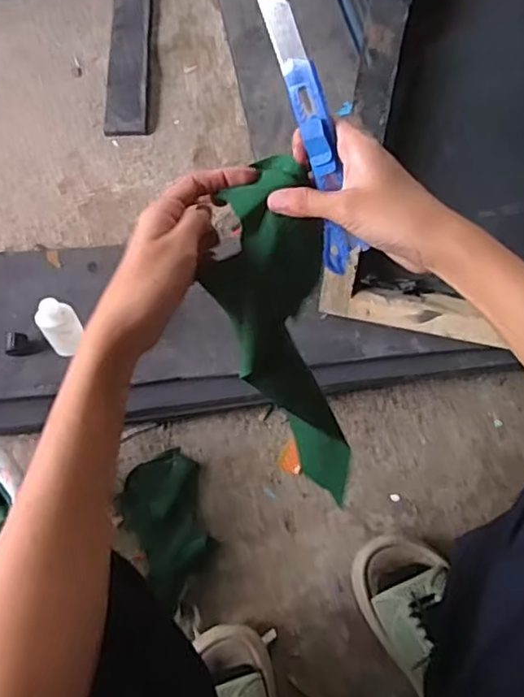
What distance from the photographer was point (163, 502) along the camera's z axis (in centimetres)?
71.8

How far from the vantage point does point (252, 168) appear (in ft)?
1.323

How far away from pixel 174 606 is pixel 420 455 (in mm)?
322

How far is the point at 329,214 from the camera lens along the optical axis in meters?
0.363

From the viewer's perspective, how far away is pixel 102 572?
1.126 ft

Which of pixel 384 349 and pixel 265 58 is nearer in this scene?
pixel 384 349

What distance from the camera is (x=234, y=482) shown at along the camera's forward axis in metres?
0.742

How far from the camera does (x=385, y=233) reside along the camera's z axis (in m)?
0.353

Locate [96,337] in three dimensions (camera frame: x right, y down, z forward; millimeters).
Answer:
(-92, -7, 353)

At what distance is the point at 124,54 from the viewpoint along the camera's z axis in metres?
0.988

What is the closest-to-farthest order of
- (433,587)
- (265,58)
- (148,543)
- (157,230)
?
(157,230) < (433,587) < (148,543) < (265,58)

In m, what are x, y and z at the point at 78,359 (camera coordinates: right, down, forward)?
(-0.100, 0.005, 0.348)

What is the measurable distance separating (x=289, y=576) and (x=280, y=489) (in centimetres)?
9.2

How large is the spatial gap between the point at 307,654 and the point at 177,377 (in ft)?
1.067

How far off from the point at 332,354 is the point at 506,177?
27.0cm

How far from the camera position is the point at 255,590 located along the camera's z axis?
0.702 meters

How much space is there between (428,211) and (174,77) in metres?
0.777

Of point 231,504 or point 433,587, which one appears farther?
point 231,504

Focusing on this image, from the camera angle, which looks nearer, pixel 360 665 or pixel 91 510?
pixel 91 510

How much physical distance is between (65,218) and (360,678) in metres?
0.677

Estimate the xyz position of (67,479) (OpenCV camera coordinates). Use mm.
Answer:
(-99, 66, 330)

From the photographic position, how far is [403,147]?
64.3 centimetres

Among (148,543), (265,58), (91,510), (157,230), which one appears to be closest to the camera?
(91,510)
